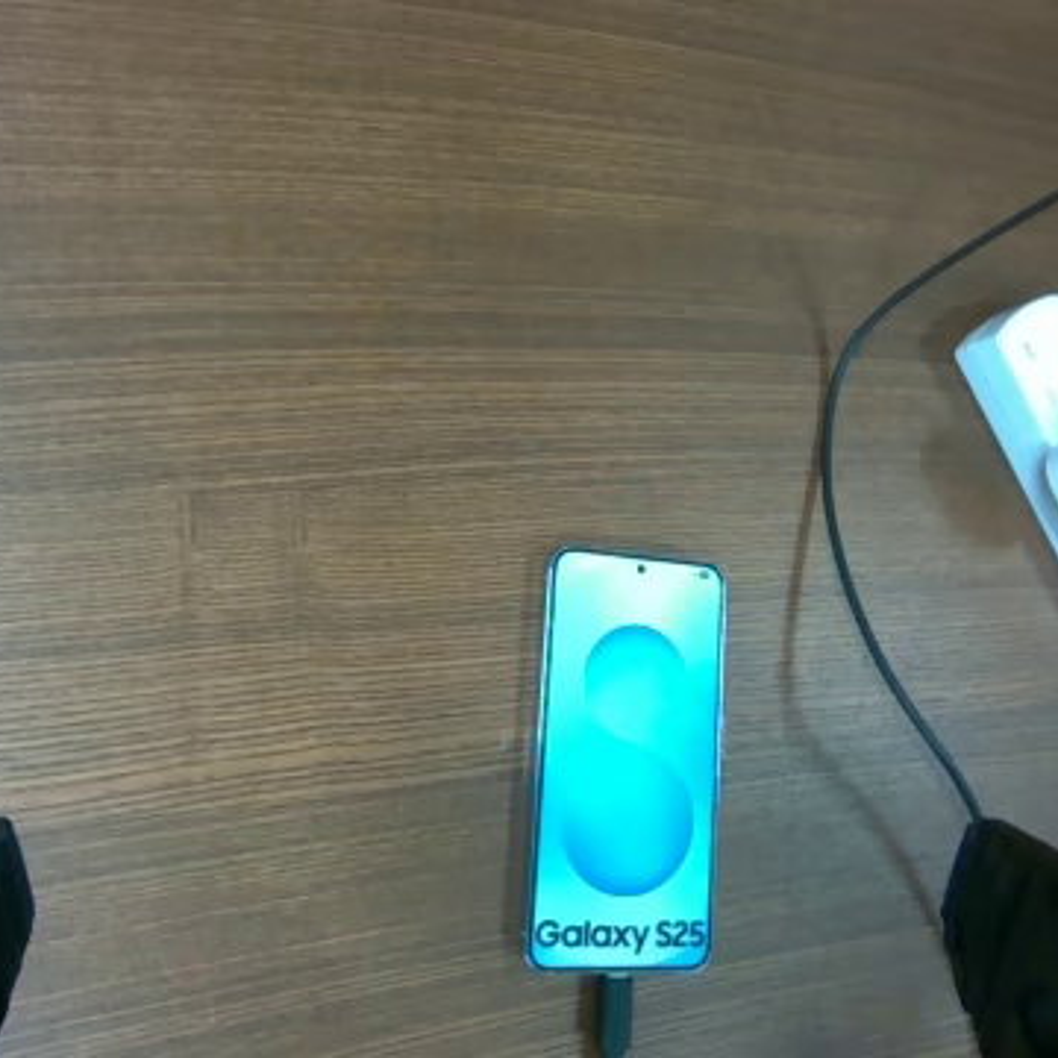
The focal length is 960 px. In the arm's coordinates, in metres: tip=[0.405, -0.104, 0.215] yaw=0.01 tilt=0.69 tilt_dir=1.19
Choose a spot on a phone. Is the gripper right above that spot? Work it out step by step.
Phone: pixel (630, 724)
Going straight down, the gripper lands at: (282, 748)
Error right in the image ≈ 0.122 m
Error up in the image ≈ 0.009 m
Image right, in the arm's axes = (cos(yaw), sin(yaw)) = (cos(0.01), sin(0.01)) = (1.000, 0.010)
Image up, in the arm's axes = (-sin(yaw), cos(yaw)) = (-0.010, 1.000)
Move = error right × image right + error up × image up = 0.122 × (1.000, 0.010) + 0.009 × (-0.010, 1.000) = (0.122, 0.010) m
Target = tip + move = (0.405, -0.104) + (0.122, 0.010) = (0.527, -0.094) m
Length of the move = √(0.122² + 0.010²) = 0.122 m
Lined up (within 0.02 m)? 0.122 ≥ 0.02, so no
